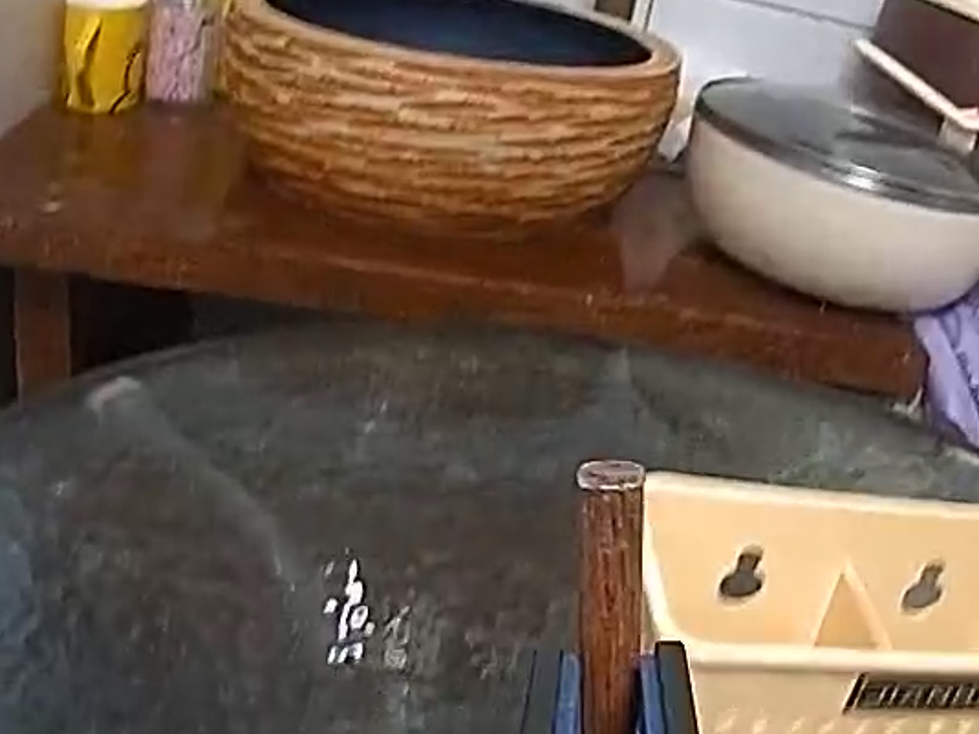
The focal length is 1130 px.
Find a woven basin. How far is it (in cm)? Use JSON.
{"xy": [388, 101], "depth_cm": 75.9}
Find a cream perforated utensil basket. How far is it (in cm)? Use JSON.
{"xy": [926, 663], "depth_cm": 25.8}
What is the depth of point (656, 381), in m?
0.715
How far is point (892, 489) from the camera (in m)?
0.656
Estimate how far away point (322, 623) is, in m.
0.449
